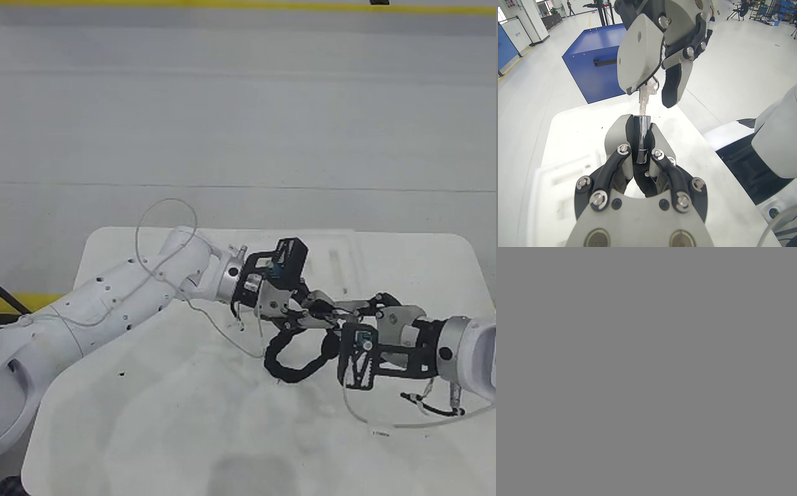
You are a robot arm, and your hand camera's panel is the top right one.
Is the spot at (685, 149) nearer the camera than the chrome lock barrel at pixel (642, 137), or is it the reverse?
The chrome lock barrel at pixel (642, 137) is closer to the camera.
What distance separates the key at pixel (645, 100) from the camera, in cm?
Roughly 11.5 centimeters.
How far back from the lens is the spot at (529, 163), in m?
Looks like 1.051 meters.
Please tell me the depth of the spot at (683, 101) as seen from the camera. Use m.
It's about 1.460 meters away.
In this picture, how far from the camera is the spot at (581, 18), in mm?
It's roughly 5157 millimeters from the lens.
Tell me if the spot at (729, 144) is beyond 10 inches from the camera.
yes
